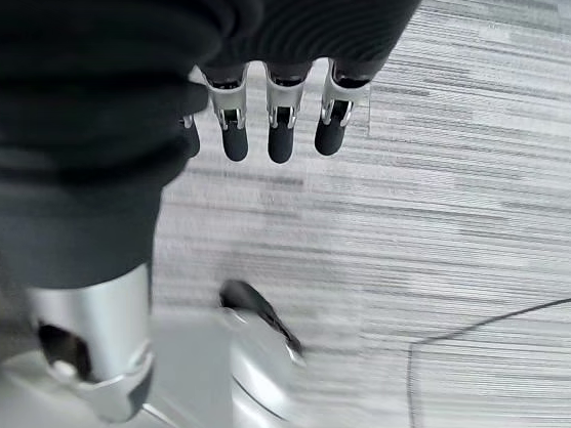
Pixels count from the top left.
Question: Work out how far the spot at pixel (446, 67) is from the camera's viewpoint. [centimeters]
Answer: Estimated at 74.7 cm.

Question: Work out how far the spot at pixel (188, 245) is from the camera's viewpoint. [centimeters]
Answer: Estimated at 58.0 cm.

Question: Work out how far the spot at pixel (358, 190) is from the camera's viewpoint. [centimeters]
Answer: Estimated at 65.4 cm.

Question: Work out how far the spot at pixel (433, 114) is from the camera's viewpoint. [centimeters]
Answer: Estimated at 71.7 cm.

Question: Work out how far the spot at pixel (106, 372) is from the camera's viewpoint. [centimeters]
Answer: Estimated at 7.5 cm.

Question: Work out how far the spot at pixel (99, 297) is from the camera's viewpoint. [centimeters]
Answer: Estimated at 6.2 cm.

